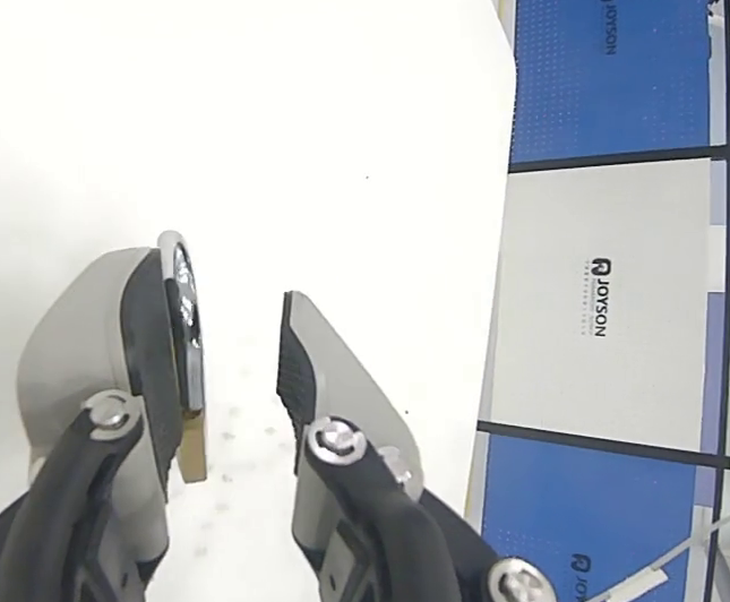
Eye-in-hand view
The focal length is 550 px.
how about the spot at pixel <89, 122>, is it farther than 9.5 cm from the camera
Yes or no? yes
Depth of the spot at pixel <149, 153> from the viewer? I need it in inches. I'd say 6.5 in.
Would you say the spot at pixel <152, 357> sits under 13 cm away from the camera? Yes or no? yes
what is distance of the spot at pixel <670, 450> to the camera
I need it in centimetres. The depth is 305.0 cm.
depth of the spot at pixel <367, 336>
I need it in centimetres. About 33.7 cm from the camera.
